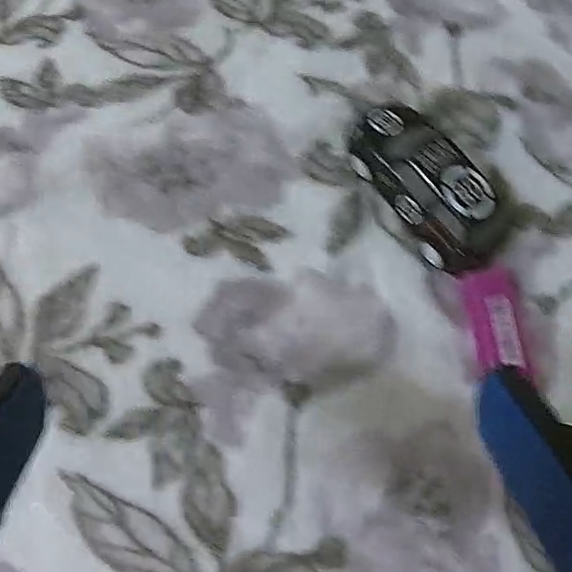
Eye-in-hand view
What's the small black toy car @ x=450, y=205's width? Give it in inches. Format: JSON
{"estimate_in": 1.4}
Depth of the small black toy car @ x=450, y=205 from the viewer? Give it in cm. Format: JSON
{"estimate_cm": 18.0}
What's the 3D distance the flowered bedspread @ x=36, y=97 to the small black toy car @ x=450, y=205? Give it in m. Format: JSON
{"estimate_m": 0.180}
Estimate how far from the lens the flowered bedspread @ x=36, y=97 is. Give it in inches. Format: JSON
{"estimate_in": 9.0}
